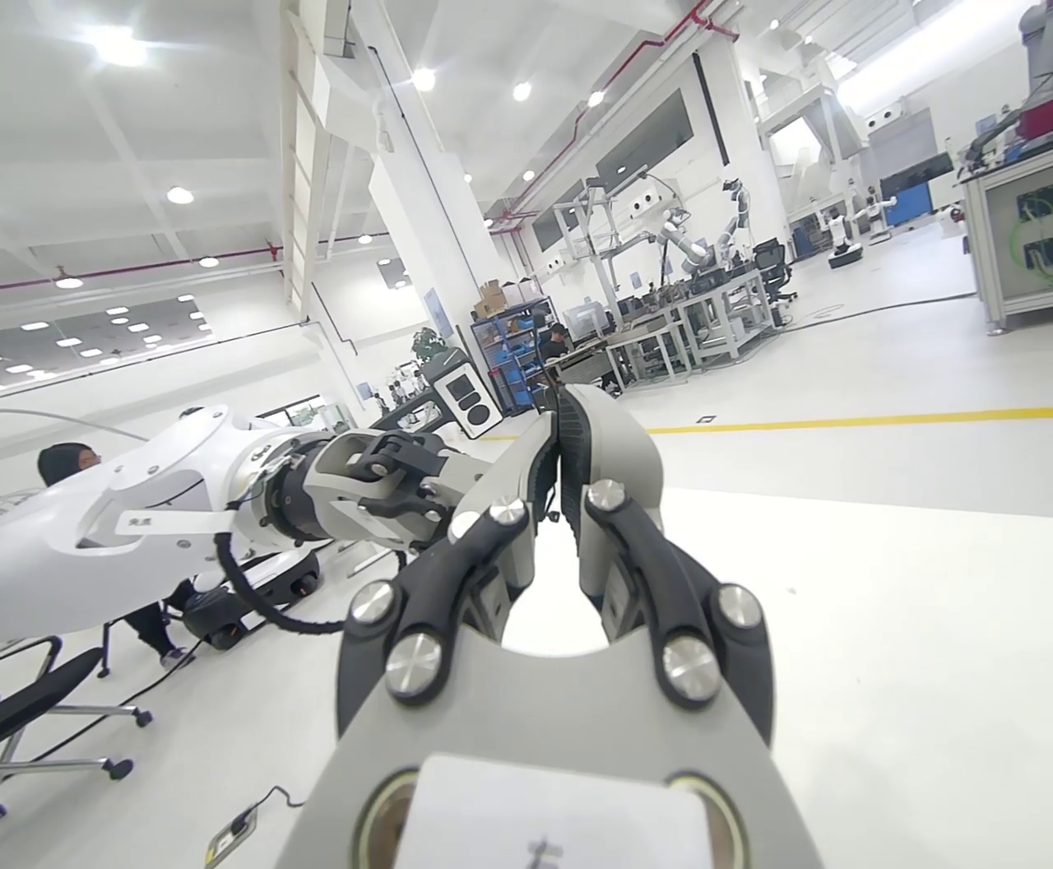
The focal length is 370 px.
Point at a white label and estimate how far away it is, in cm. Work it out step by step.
Pixel: (473, 813)
Endpoints: (410, 811), (704, 811)
Apparent size = 704 - 410 = 294 px
Real size ≈ 3.6 cm
Depth = focal length × real size / apparent size = 370 × 3.6 / 294 = 4.5 cm
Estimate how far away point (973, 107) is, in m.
4.745
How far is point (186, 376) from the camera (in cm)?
569.1
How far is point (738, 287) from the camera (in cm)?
427.5
